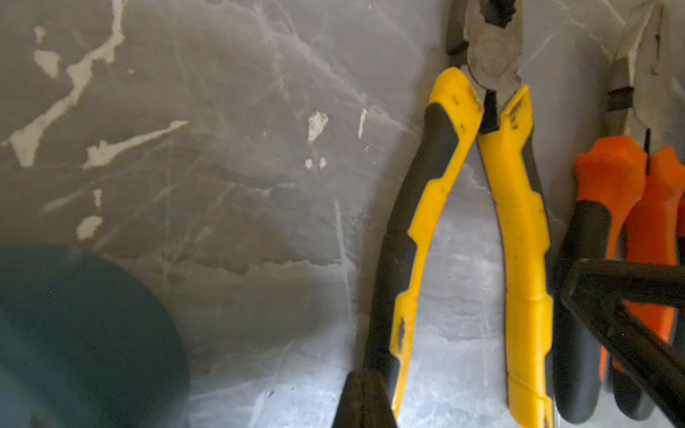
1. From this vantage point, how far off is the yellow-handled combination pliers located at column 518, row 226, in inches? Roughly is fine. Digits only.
5
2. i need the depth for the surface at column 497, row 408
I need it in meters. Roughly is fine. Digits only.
0.13
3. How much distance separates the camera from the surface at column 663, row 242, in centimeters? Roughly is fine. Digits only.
13
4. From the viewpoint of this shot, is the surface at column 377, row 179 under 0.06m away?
no
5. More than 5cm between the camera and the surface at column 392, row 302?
yes
